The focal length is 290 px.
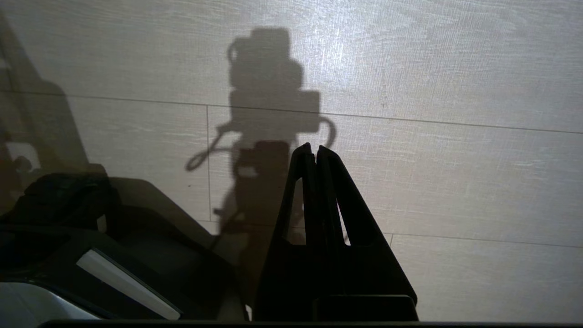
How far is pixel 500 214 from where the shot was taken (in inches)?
19.23

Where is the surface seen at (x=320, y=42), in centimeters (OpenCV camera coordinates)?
(3.8, -16.6, 40.2)

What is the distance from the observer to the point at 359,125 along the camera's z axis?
1.445 ft

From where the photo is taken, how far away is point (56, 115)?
439mm

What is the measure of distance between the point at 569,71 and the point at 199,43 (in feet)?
1.70

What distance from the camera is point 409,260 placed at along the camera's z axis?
0.52 m

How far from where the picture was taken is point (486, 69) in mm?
410

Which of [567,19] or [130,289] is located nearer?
[130,289]

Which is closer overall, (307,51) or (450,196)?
(307,51)

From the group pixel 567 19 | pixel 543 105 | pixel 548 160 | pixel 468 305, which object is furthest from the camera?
pixel 468 305

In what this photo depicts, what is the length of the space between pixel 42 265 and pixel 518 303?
0.74 meters

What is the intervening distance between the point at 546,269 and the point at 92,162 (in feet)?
2.65

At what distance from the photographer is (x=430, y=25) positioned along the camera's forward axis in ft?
1.28

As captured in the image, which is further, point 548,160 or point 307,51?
point 548,160

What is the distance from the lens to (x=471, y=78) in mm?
414

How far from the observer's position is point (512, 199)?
479 millimetres

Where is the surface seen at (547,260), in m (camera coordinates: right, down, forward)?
(0.454, 0.174, 0.521)

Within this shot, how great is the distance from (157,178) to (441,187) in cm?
46.1

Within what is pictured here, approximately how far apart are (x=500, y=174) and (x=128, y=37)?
0.59 m

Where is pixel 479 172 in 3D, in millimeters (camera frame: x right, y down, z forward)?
(295, 14, 464)

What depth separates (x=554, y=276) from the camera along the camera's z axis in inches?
20.99

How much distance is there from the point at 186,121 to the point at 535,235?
2.011ft

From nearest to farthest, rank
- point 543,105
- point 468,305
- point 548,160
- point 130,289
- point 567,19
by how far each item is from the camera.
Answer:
point 130,289
point 567,19
point 543,105
point 548,160
point 468,305
